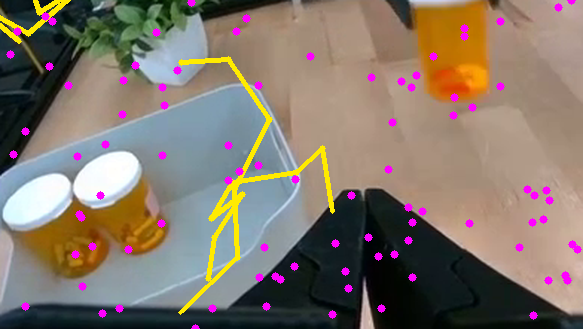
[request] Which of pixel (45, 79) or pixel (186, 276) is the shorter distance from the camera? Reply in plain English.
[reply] I'd say pixel (186, 276).
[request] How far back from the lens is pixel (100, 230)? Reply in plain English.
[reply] The camera is 14.2 inches from pixel (100, 230).
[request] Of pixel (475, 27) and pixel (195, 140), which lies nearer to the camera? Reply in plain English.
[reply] That's pixel (475, 27).
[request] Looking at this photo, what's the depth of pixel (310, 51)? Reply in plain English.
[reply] That's 20.4 inches.
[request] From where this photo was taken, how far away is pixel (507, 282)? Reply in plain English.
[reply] Approximately 2.6 inches.
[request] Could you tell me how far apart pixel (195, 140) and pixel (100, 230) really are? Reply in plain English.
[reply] approx 3.8 inches
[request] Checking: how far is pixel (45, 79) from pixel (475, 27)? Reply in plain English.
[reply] Just about 20.1 inches.
